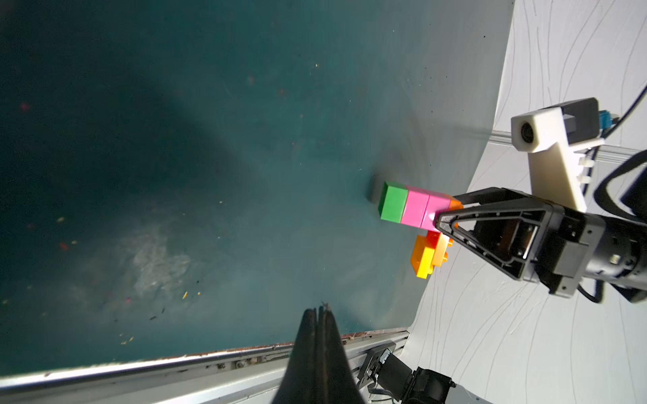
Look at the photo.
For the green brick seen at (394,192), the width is 2.3 centimetres.
